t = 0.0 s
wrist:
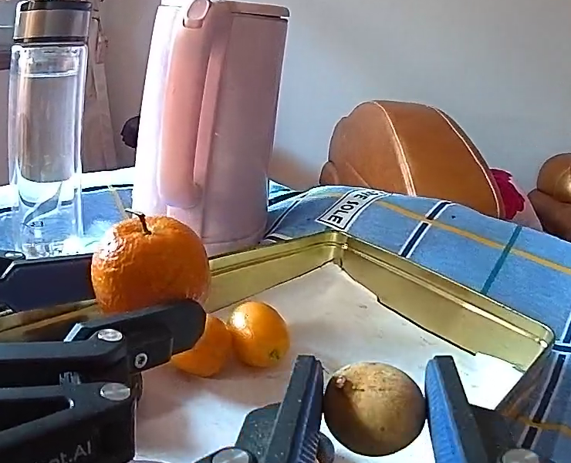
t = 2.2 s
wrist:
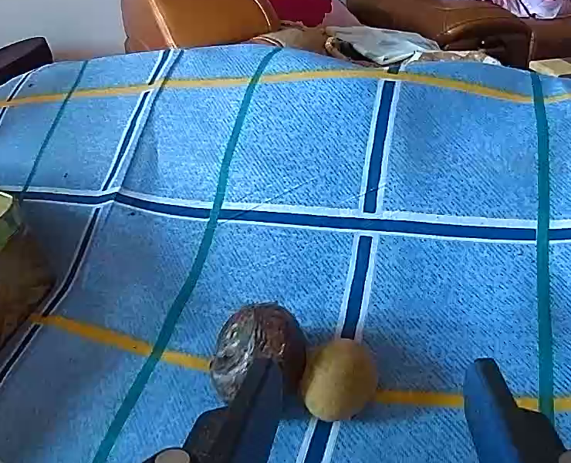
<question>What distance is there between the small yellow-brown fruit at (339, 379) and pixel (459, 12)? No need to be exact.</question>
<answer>197cm</answer>
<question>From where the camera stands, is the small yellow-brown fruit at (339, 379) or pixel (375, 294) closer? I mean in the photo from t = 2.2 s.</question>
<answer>The small yellow-brown fruit at (339, 379)</answer>
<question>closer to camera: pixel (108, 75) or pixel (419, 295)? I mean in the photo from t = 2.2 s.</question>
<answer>Pixel (419, 295)</answer>
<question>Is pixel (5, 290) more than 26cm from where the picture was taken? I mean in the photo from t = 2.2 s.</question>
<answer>No</answer>
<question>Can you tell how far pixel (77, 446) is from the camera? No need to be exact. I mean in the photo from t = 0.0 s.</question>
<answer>9cm</answer>
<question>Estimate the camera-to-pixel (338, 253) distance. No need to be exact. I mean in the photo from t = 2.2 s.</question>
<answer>21cm</answer>
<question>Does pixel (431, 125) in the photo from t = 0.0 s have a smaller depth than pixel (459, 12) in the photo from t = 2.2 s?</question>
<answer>Yes</answer>
